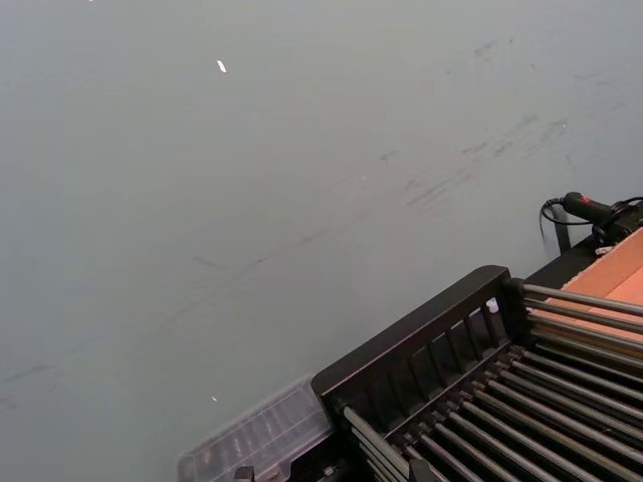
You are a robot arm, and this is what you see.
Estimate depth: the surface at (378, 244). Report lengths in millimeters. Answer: 486 millimeters.
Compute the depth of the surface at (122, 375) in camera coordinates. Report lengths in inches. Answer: 16.7 inches.
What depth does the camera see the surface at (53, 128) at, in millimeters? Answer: 338 millimeters.
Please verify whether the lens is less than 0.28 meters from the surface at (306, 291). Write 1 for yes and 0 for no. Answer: 0
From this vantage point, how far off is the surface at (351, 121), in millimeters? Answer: 423 millimeters.
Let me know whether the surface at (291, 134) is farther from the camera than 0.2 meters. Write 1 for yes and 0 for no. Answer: 1
